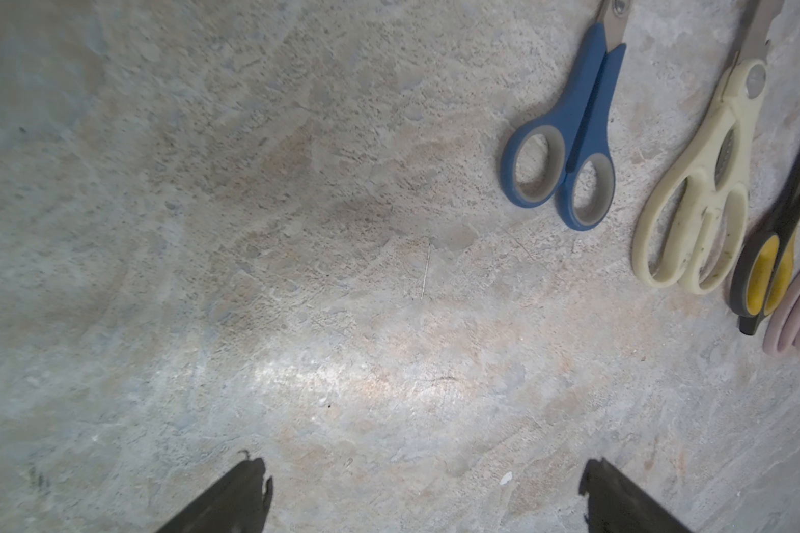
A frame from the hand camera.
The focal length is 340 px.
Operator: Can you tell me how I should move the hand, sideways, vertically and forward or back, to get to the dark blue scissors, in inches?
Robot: Approximately 2.5 in right, 3.0 in up and 4.0 in forward.
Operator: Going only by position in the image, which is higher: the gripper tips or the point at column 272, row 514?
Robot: In the image, the gripper tips appear higher than the point at column 272, row 514.
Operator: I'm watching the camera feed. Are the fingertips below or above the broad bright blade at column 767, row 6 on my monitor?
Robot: In the picture, the fingertips are below the broad bright blade at column 767, row 6.
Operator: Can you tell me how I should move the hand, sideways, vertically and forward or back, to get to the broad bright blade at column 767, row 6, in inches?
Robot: Approximately 7.0 in right, 5.0 in up and 6.3 in forward.
